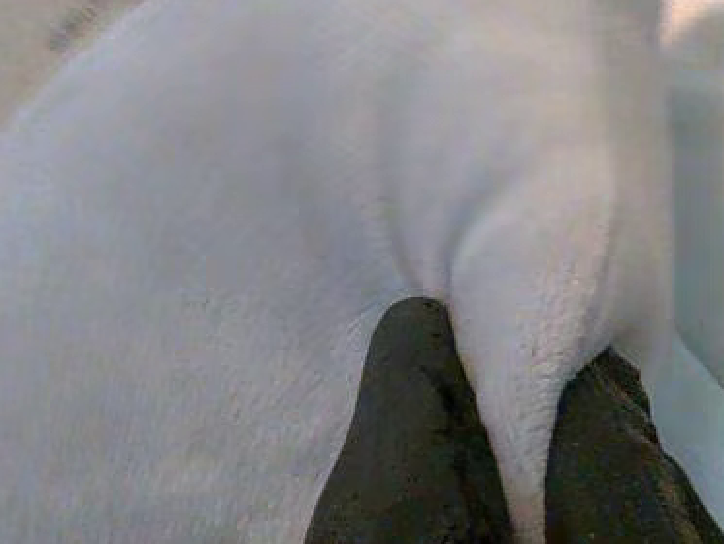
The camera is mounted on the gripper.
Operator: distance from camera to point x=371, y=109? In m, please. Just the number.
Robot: 0.121
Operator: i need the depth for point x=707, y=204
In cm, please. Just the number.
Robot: 26.3
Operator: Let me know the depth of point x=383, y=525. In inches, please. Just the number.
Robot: 2.5
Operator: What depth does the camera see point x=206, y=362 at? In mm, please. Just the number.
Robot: 111
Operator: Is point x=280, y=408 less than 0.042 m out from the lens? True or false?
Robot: False.
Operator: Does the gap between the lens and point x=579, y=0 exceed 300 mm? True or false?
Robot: False.
